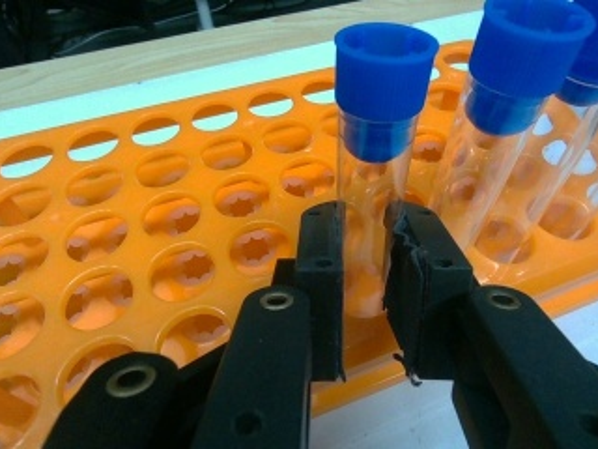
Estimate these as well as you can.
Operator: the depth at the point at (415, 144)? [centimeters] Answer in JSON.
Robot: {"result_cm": 14.8}
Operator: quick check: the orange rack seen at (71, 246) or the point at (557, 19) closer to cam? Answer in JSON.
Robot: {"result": "point at (557, 19)"}
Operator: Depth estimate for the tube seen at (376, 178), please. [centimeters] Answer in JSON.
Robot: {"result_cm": 7.0}
